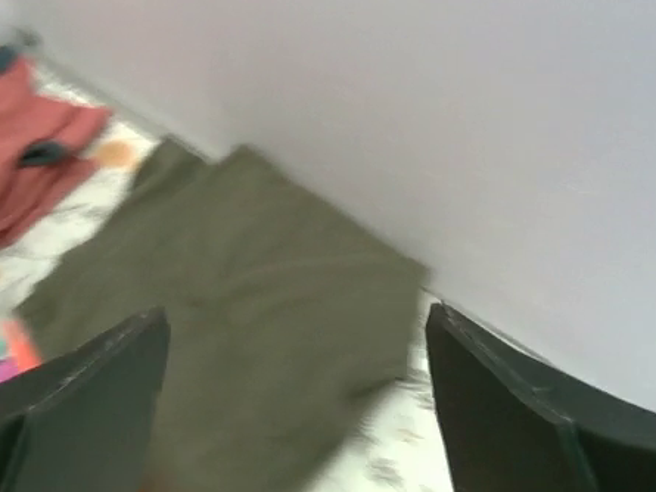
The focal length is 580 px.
To line the gripper up with the olive-green cloth at [289, 304], it needs to move 0.7 cm left.
The olive-green cloth at [289, 304] appears at a camera distance of 40.2 cm.
